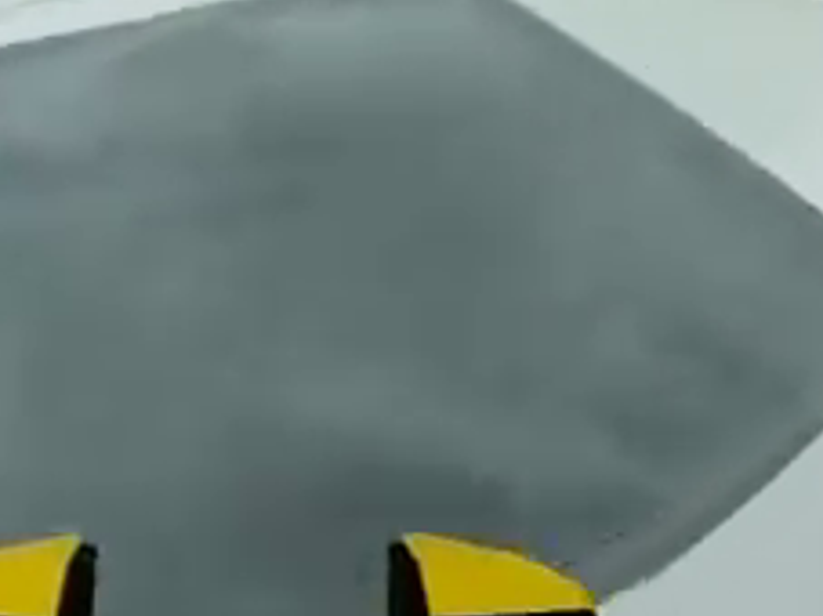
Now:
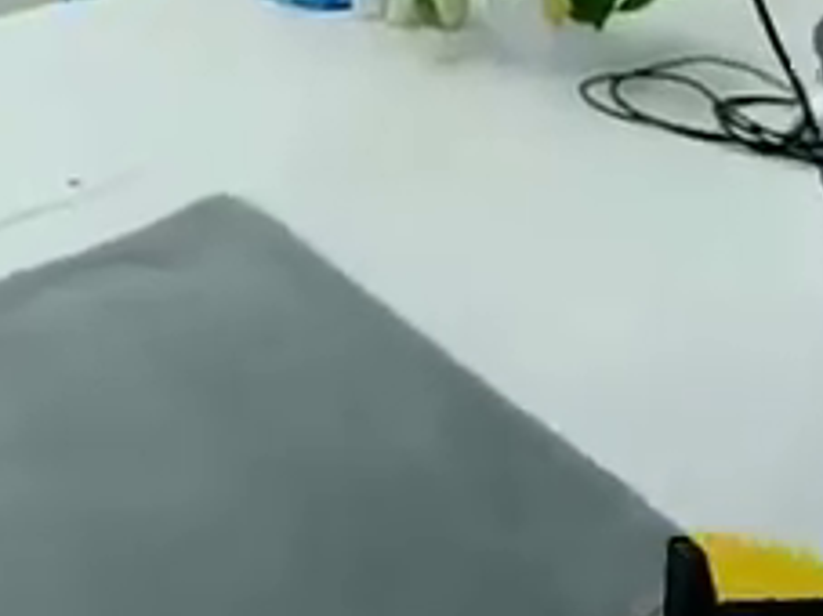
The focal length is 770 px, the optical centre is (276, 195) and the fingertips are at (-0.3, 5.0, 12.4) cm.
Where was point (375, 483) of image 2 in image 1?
[625, 194]
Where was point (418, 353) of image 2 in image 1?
[642, 98]
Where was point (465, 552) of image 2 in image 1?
[719, 261]
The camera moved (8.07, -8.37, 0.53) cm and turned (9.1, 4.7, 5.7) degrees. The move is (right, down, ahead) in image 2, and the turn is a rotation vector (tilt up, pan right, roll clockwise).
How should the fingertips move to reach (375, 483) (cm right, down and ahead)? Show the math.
Match in image 1: (625, 194)
Lens distortion: too large to triangulate
Depth by eye ≈ 29.8 cm
Right of the camera ≈ 4.0 cm
Down from the camera ≈ 11.8 cm
Offset = (right, down, depth) − fingertips = (4.0, 11.8, 29.8) − (-0.3, 5.0, 12.4) = (4.3, 6.8, 17.4) cm
Between the fingers? no
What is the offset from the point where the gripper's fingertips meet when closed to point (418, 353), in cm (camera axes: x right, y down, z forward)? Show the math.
Match in image 1: (642, 98)
Lens distortion: too large to triangulate
Depth by eye ≈ 37.3 cm
Right of the camera ≈ 7.1 cm
Down from the camera ≈ 7.9 cm
Offset = (right, down, depth) − fingertips = (7.1, 7.9, 37.3) − (-0.3, 5.0, 12.4) = (7.4, 2.9, 24.9) cm
Between the fingers? no
